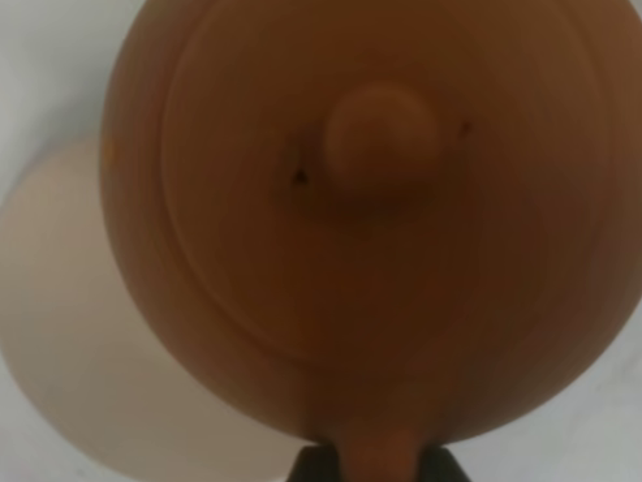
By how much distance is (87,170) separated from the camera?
8.34 inches

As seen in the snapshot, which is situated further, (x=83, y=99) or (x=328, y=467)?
(x=83, y=99)

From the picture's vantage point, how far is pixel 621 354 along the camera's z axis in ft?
0.671

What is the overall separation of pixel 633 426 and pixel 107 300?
14.7 cm

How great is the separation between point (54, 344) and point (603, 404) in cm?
15.3

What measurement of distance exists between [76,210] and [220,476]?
88 millimetres

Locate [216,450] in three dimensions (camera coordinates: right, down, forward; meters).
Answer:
(-0.030, 0.061, 0.231)

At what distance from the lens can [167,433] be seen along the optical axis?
230 millimetres

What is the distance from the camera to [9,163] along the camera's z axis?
0.221 metres

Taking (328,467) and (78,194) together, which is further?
(78,194)

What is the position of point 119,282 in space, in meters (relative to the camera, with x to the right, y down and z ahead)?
(-0.055, 0.011, 0.218)

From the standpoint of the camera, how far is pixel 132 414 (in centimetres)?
23.0

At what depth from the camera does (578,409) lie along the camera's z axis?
21.2 cm

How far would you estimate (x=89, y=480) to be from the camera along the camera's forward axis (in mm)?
250

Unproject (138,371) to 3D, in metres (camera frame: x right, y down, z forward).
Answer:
(-0.051, 0.037, 0.225)

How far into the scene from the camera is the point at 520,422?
0.217 meters

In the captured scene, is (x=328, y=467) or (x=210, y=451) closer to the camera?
(x=328, y=467)

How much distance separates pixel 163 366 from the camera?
0.223m

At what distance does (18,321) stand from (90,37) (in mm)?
81

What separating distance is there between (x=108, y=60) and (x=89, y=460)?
4.80 inches

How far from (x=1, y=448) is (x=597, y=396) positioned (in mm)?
181
